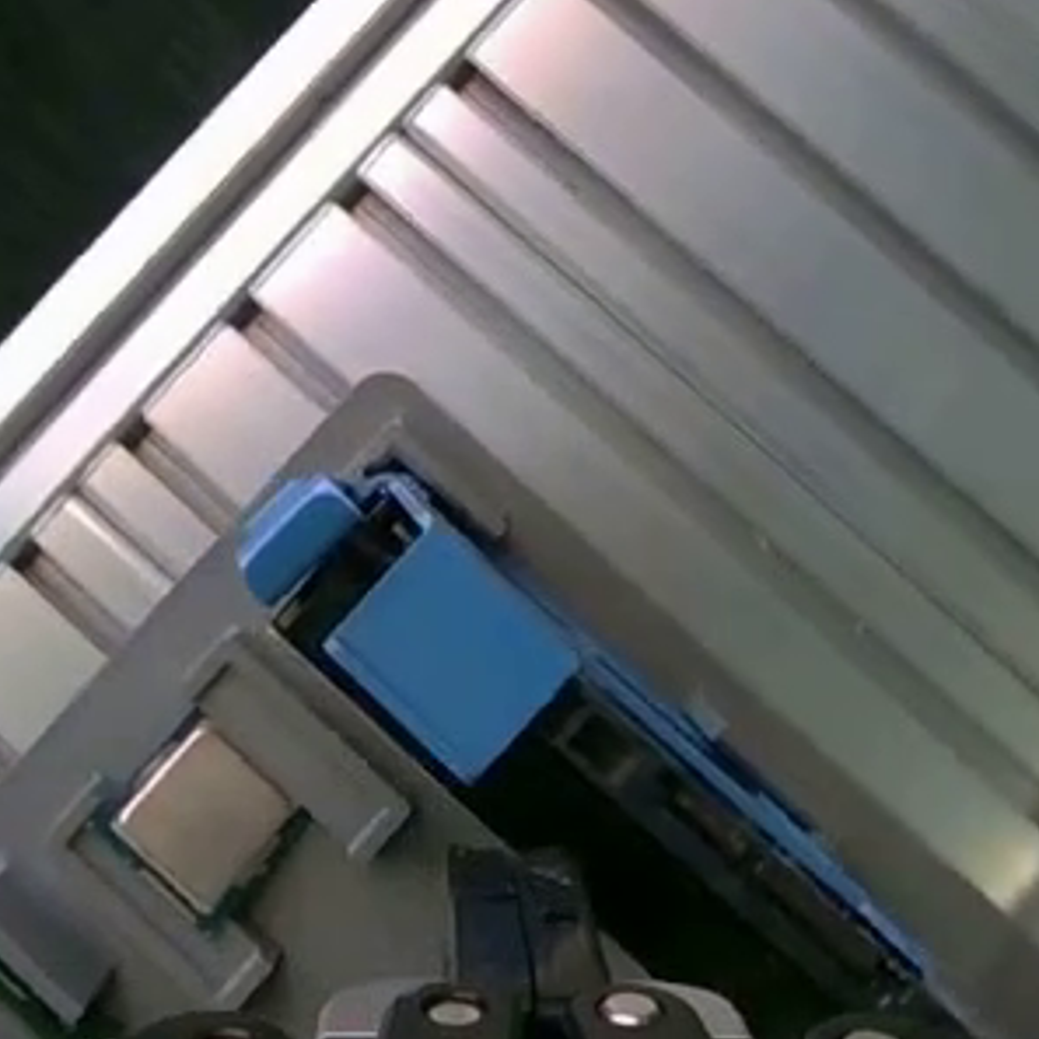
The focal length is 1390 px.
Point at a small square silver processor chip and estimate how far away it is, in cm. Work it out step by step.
Pixel: (201, 820)
Endpoints: (153, 767), (256, 870)
Size in the image = sqrt((256 - 153)^2 + (870 - 767)^2) = 146 px
True size ≈ 3.3 cm
Depth = focal length * true size / size in the image = 1390 * 3.3 / 146 = 31.4 cm
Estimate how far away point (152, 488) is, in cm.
33.6
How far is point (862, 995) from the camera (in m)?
0.174
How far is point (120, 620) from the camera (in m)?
0.333
